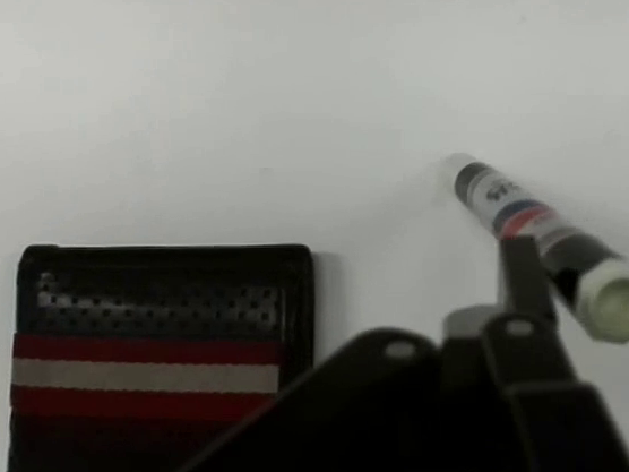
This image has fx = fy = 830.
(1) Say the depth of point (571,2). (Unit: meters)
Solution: around 0.280 m
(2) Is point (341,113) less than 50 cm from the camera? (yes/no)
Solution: yes
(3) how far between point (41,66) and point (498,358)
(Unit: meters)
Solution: around 0.265 m
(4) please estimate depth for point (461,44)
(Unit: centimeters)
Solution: around 29.1 cm
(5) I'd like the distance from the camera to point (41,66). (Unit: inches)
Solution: around 13.2 in
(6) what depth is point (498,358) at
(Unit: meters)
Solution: around 0.119 m
